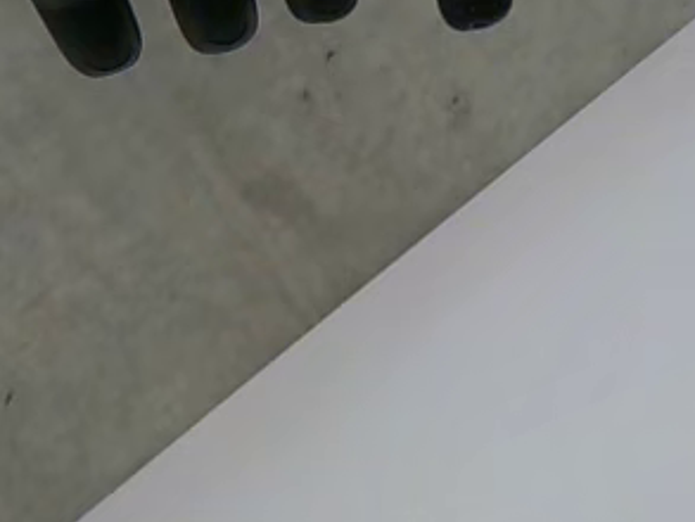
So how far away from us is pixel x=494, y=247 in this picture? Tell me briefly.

Estimated at 69.7 centimeters.

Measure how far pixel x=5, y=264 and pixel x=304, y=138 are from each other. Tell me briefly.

The distance is about 23.7 centimeters.

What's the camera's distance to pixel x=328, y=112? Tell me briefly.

Looks like 76.9 centimeters.

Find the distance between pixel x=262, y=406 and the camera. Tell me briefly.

68.7 centimeters, roughly.

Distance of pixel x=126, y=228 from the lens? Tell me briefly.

It's roughly 71.4 centimeters from the lens.

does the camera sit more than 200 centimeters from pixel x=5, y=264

nope

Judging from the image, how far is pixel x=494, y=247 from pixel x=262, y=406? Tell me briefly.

That's roughly 20.7 centimeters.

